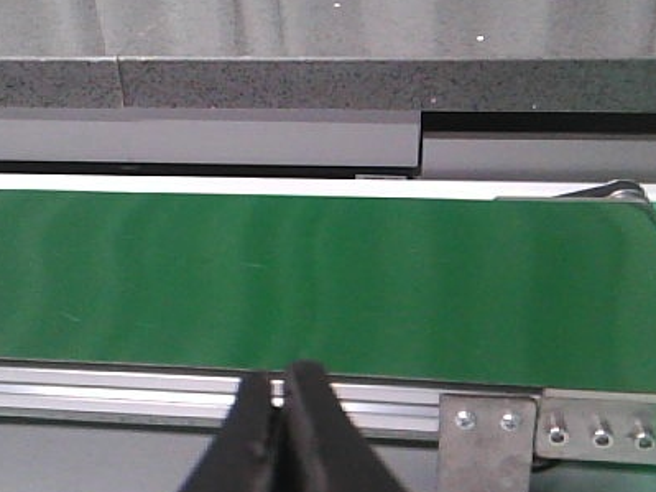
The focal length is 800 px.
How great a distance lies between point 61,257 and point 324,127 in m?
0.272

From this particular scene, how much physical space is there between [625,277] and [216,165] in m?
0.357

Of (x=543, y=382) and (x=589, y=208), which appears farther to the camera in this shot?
(x=589, y=208)

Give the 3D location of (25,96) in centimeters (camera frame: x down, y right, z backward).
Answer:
(-11.4, -23.0, -59.8)

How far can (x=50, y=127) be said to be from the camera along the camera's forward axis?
0.627 metres

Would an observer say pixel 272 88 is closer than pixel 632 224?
No

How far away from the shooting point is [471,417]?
0.295 meters

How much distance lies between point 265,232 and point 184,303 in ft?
0.221

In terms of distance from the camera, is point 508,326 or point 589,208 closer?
point 508,326

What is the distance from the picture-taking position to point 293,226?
40.4cm

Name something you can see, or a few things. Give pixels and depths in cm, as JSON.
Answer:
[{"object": "green conveyor belt", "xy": [216, 283], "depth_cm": 36.0}]

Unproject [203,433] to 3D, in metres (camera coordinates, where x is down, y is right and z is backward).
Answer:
(0.087, -0.058, -0.377)

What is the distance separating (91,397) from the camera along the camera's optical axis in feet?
1.041

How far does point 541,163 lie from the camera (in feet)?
1.988

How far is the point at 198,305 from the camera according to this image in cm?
34.6

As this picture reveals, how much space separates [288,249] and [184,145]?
0.267 meters

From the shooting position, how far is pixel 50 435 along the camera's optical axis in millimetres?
375

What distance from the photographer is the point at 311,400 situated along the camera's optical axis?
0.334 feet
